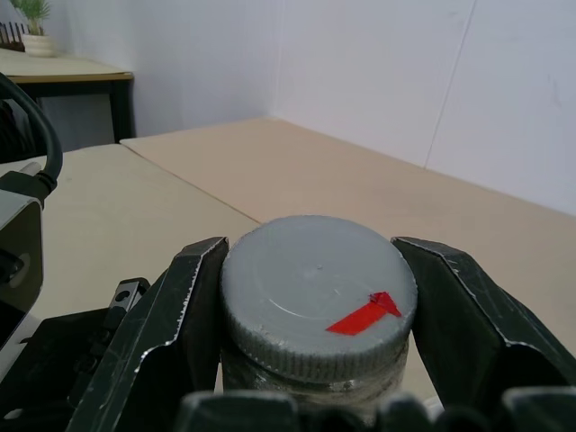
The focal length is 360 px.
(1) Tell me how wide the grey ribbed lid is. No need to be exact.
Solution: 4 cm
